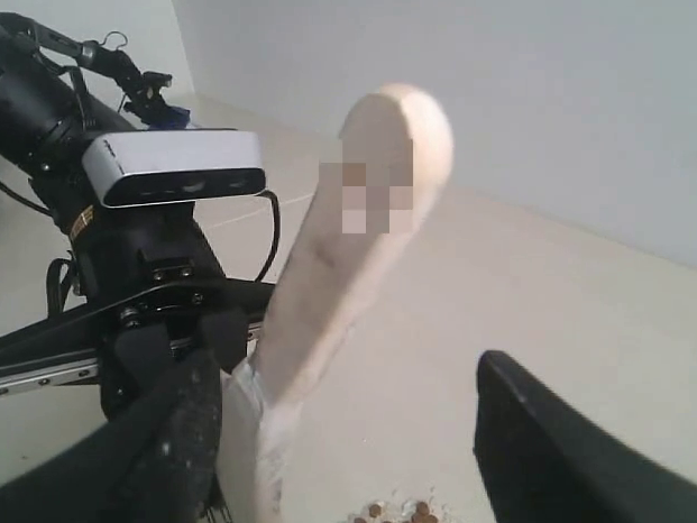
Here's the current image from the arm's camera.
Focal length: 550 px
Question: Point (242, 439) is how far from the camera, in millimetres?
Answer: 178

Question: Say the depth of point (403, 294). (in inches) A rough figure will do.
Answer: 23

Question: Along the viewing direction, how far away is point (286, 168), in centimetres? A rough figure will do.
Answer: 102

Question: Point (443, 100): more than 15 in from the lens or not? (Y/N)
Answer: Y

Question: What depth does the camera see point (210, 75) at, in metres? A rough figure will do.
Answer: 1.77

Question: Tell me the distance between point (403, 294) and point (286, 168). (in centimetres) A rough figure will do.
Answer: 52

